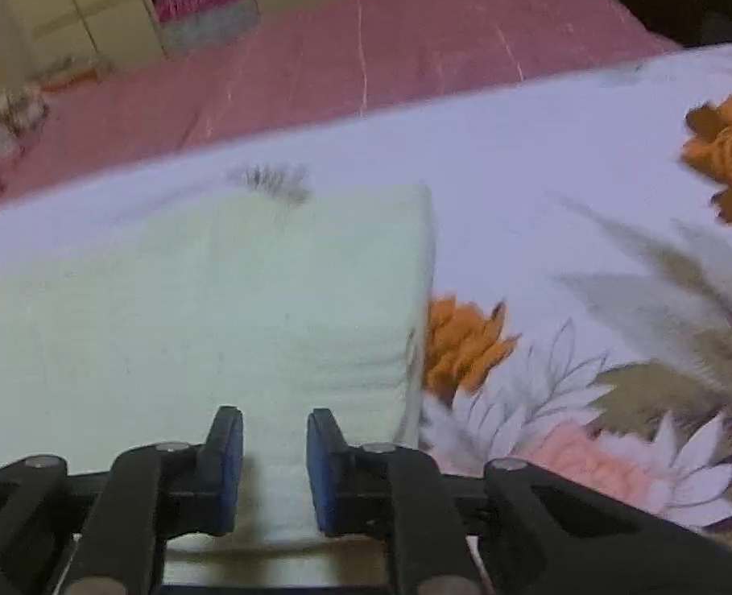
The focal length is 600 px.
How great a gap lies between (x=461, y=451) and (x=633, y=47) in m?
1.035

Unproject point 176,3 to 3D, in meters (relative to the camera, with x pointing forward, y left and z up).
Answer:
(2.044, 0.699, 1.139)

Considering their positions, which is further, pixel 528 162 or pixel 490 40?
pixel 490 40

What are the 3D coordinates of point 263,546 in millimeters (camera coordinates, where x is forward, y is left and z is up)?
(132, 23, -59)

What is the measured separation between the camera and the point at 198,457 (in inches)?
3.95

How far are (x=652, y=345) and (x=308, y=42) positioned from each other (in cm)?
131.6

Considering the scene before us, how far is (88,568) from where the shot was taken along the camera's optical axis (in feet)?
0.190

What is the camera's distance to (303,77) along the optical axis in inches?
44.48

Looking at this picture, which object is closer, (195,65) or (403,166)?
(403,166)

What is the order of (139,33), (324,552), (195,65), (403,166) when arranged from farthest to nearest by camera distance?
(139,33) → (195,65) → (403,166) → (324,552)

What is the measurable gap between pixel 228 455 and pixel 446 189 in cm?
18.3

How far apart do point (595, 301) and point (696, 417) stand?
5.6cm

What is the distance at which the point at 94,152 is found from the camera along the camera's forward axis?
1.230 metres

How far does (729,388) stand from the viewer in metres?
0.156

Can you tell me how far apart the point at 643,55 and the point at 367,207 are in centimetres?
92.0

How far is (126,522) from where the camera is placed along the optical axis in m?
0.070

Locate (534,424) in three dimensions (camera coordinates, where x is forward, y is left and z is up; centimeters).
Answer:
(16.7, -4.9, -3.6)

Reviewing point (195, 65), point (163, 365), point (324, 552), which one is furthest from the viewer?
point (195, 65)

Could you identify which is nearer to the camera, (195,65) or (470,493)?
(470,493)

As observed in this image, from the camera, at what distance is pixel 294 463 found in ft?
0.487

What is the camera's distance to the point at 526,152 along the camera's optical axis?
270mm

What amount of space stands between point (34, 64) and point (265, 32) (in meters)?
1.258

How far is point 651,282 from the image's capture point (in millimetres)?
194
